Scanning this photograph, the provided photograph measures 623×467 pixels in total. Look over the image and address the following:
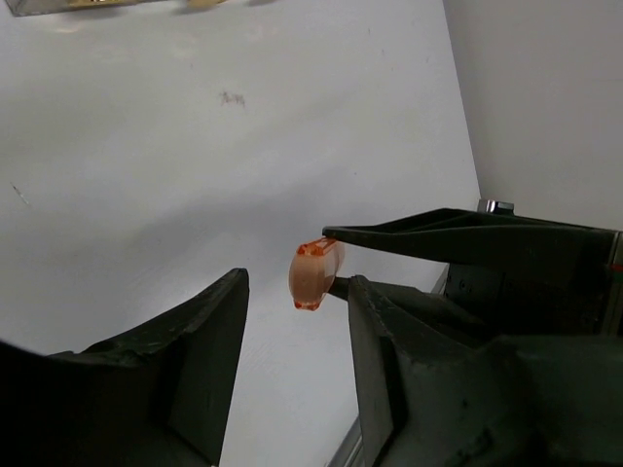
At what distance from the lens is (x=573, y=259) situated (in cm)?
12.8

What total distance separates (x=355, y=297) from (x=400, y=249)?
0.07m

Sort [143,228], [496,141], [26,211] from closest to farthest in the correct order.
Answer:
[26,211] < [143,228] < [496,141]

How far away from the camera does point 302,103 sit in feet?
1.29

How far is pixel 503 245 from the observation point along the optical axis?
0.15 metres

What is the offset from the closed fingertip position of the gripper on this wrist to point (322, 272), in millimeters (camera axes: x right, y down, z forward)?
(11, -2, 5)

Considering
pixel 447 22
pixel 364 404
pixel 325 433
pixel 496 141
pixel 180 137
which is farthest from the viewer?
pixel 496 141

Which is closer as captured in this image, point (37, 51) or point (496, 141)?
point (37, 51)

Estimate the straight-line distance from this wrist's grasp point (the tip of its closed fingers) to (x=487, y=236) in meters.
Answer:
0.08

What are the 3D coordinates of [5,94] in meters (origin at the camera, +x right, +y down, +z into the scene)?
(-0.168, -0.078, 0.208)

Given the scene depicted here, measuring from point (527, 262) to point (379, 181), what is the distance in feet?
1.23

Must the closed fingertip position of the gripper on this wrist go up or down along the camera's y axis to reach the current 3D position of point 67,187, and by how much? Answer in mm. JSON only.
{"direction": "up", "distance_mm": 47}

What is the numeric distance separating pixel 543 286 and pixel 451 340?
0.09m

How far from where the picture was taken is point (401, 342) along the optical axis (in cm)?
7.9

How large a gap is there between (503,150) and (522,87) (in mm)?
131

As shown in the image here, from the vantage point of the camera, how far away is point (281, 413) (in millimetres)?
367

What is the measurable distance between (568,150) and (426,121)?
1.099ft

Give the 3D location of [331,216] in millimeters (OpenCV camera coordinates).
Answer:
(22, -23, 428)

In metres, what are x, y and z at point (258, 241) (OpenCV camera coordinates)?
(-0.048, 0.004, 0.346)

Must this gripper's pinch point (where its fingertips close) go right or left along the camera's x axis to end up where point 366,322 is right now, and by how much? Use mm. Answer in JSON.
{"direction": "right", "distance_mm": 20}

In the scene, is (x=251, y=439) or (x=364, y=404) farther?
(x=251, y=439)

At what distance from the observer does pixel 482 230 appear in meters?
0.16

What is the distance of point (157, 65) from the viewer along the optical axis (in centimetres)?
27.4

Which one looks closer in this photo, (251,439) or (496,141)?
(251,439)

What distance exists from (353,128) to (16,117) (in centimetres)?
33.8

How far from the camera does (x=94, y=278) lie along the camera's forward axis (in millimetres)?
242

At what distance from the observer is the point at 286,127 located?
37.5cm
